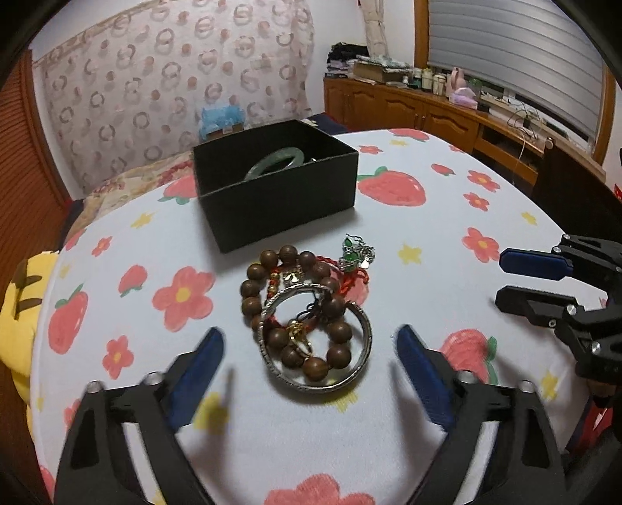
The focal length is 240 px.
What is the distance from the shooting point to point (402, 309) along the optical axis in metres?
0.148

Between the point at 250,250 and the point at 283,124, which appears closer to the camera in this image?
the point at 250,250

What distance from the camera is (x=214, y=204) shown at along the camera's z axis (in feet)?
0.493

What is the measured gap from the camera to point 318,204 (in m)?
0.196

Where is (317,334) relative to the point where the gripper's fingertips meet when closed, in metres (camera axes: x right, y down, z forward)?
(0.004, 0.007, 0.010)

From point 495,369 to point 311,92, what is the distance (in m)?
2.359

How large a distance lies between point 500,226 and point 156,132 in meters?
2.148

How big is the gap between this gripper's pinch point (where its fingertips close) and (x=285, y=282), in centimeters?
4.1

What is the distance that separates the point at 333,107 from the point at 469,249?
220.9 centimetres

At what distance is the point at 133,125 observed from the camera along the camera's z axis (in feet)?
4.104

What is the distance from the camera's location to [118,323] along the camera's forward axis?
0.144 metres

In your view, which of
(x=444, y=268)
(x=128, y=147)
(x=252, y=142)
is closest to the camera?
(x=444, y=268)

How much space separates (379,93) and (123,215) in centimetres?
173.4

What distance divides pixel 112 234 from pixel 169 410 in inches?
10.88

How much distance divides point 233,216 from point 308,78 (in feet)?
7.348

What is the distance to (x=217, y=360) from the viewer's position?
0.099 metres

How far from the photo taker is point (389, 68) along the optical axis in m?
1.142

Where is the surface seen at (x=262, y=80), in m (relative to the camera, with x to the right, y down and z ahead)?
(-0.405, -1.531, 1.533)

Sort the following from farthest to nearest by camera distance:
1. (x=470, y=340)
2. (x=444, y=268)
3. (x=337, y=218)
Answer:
(x=337, y=218) → (x=444, y=268) → (x=470, y=340)

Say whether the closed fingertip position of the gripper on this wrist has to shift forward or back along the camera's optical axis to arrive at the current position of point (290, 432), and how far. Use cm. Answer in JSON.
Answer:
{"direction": "back", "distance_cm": 2.8}

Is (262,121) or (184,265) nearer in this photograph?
(184,265)

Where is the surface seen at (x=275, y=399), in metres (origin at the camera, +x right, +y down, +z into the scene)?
(-0.019, 0.074, 0.115)

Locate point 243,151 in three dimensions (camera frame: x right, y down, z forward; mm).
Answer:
(-77, -129, 243)

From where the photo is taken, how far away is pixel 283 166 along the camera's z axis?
0.273 metres

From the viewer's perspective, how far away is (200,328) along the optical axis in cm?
14.4

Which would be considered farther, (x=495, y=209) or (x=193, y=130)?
(x=193, y=130)

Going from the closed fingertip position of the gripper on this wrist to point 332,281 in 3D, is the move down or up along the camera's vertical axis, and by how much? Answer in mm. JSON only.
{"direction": "up", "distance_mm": 24}
